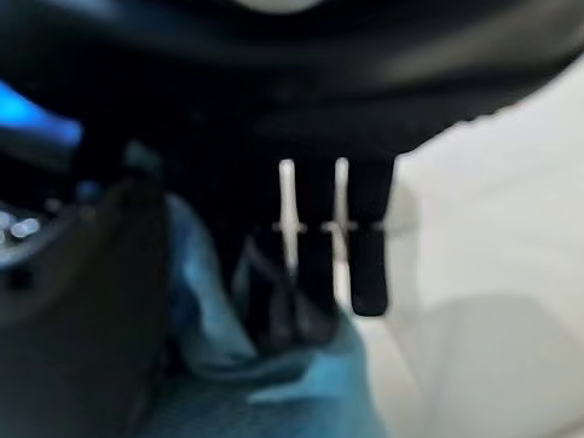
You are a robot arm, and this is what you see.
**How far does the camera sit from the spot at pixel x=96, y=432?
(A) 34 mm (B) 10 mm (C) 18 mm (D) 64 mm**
D

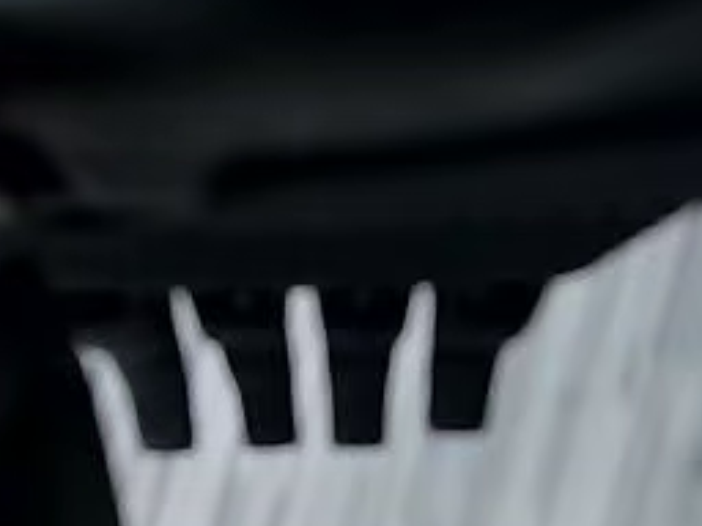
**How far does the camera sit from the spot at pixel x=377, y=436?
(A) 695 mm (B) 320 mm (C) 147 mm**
C

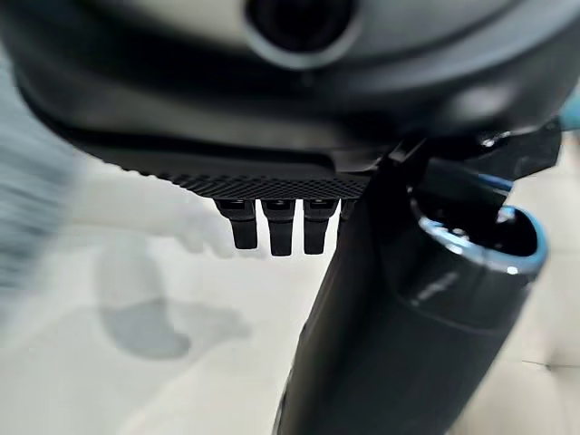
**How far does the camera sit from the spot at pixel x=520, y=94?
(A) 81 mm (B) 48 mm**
B

